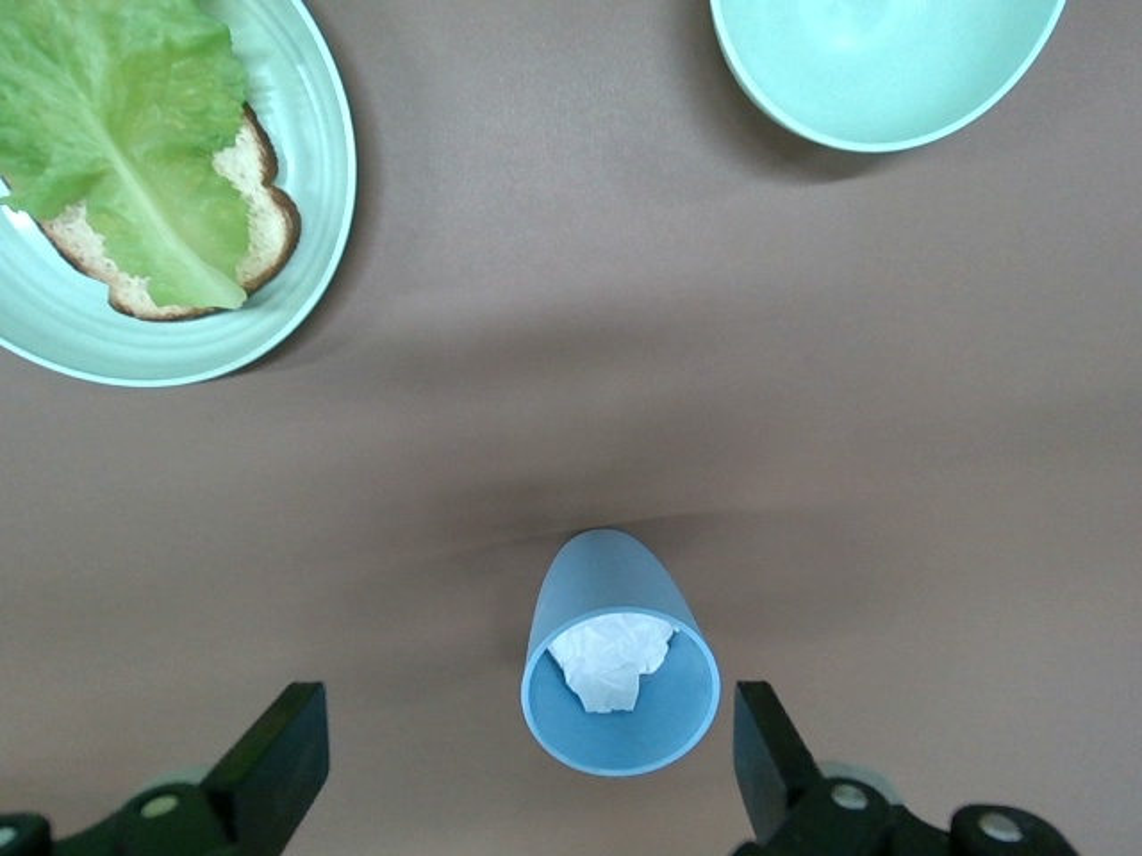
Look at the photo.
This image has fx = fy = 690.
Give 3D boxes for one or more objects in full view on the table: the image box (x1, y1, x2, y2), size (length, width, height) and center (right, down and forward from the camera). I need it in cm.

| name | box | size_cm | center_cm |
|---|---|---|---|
| blue plastic cup | [521, 530, 721, 776] | [7.8, 7.8, 9.9] | [1.8, 9.3, 32.3] |

